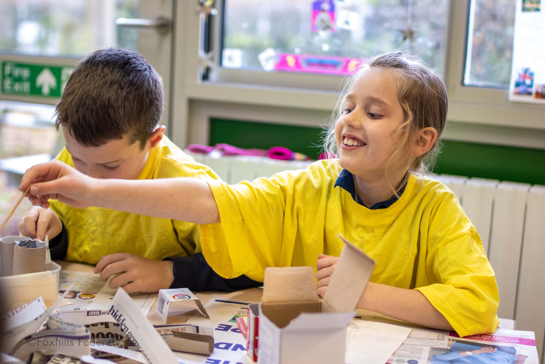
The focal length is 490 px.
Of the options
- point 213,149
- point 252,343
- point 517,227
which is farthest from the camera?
point 213,149

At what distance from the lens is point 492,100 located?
1.68 metres

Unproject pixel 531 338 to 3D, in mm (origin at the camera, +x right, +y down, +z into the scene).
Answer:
(447, 270, 846)

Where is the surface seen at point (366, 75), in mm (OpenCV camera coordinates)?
(200, -226, 1037)

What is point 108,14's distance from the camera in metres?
2.22

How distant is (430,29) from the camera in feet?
5.74

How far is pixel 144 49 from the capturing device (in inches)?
80.4

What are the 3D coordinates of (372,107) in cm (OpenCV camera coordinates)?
(20, -15, 101)

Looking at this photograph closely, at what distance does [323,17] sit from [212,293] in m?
1.24

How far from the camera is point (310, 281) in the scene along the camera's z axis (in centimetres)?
72

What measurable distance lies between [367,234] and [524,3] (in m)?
1.07

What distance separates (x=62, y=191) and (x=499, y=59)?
1513 mm

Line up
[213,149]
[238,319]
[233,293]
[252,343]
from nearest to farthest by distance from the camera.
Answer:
[252,343] < [238,319] < [233,293] < [213,149]

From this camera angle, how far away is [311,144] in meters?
1.91

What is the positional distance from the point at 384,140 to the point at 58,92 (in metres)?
1.73

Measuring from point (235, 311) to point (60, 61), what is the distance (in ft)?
5.69

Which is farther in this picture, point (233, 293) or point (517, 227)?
point (517, 227)

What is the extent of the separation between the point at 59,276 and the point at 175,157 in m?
0.37

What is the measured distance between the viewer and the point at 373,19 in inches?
70.7

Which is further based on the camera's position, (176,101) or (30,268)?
(176,101)

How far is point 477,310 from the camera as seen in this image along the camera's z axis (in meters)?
0.85

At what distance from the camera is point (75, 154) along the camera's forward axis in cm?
101

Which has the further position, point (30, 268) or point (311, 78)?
point (311, 78)
